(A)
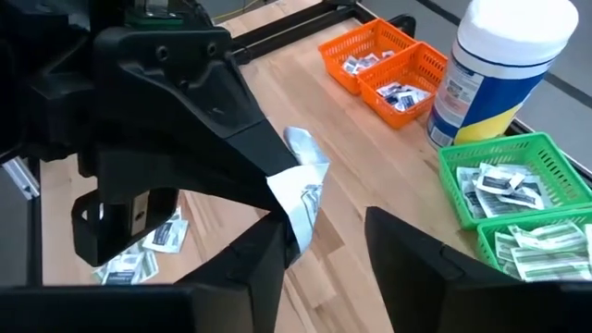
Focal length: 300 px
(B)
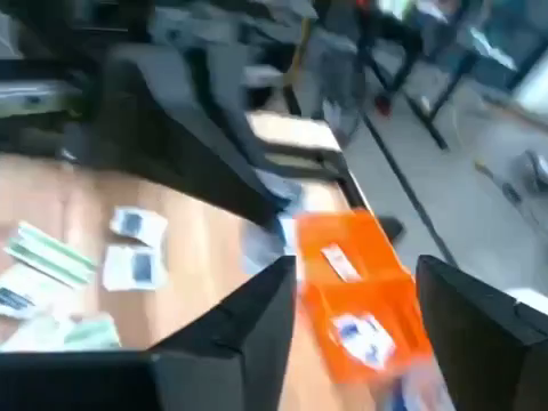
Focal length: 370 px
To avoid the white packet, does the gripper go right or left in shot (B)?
right
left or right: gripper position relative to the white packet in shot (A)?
left
